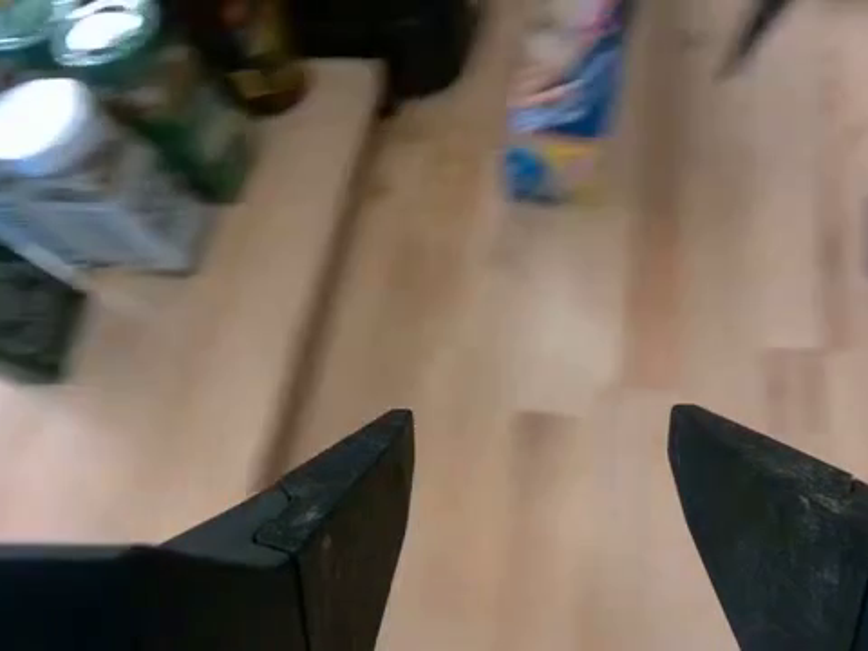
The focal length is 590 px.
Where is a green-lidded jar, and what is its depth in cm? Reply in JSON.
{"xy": [141, 69], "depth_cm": 26.8}
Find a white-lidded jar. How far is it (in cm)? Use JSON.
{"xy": [113, 207], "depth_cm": 27.2}
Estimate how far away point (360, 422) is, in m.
0.336
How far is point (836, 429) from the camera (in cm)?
30.5
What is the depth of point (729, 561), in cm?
8.4
